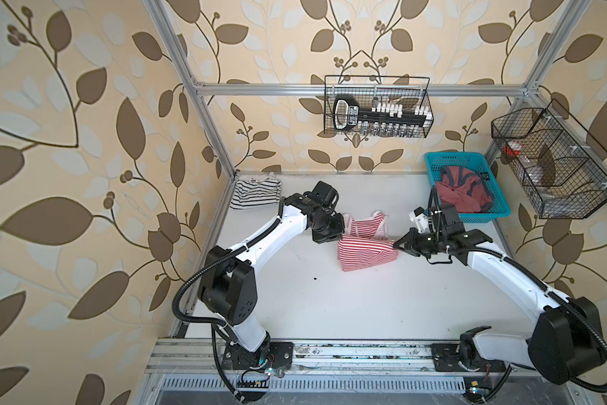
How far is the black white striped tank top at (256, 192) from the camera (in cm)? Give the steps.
Actual span ≈ 19.8 cm
Opposite edges: (233, 194), (280, 189)
Apparent span = √((280 - 233)² + (194 - 189)²) = 47 px
Focal length ≈ 260 px
Depth = focal length × actual span / apparent span = 260 × 19.8 / 47 = 109.5 cm
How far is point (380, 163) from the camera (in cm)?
122.9
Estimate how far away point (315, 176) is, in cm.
122.8
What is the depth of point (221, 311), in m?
0.47
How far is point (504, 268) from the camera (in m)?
0.51
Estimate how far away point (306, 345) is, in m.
0.79
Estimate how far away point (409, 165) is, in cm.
122.8
